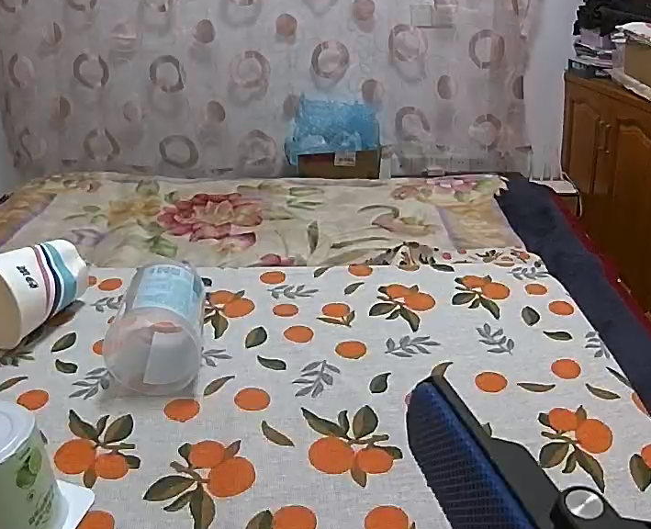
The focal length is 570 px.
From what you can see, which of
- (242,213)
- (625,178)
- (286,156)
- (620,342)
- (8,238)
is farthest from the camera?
(286,156)

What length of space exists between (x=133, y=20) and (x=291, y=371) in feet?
6.696

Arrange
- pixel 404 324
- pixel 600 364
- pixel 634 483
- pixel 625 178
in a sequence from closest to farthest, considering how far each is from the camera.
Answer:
pixel 634 483 → pixel 600 364 → pixel 404 324 → pixel 625 178

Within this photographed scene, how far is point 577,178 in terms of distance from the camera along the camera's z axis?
2.124m

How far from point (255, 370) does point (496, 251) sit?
893mm

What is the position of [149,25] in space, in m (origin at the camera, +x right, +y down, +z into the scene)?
(-0.655, -0.935, 1.988)

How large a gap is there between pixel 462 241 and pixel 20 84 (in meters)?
1.909

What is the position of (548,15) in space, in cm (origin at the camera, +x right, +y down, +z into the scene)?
(95.5, -95.2, 200.7)

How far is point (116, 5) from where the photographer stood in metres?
1.941

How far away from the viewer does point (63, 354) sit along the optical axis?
1.175ft

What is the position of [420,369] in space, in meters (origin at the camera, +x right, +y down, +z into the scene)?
(0.063, 0.066, 0.355)

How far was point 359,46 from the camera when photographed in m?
2.065

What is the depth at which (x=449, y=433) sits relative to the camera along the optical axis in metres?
0.099

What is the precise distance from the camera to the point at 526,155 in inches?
86.42

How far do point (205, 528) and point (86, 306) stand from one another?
0.241m

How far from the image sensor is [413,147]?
2.196 m

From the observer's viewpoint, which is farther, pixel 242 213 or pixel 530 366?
pixel 242 213

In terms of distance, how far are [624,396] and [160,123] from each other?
2.125 meters

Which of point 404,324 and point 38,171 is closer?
point 404,324

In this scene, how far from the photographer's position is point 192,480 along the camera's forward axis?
0.267m

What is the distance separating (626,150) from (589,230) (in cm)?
39.9

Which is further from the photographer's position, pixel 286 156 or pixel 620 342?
pixel 286 156

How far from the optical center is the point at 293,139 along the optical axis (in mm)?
2162
